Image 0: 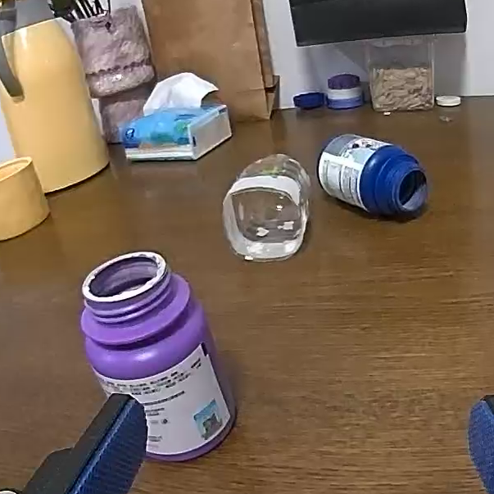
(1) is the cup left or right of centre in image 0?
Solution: left
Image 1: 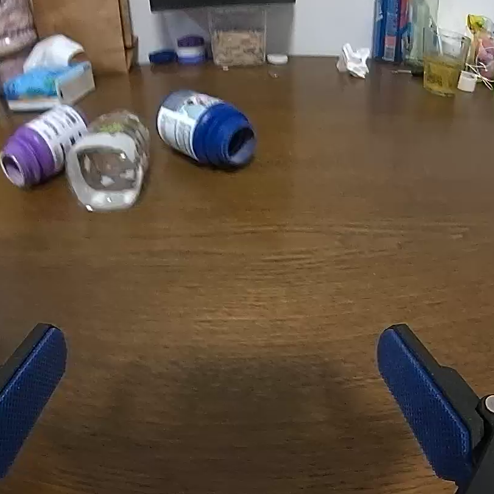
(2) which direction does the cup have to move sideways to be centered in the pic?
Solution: left
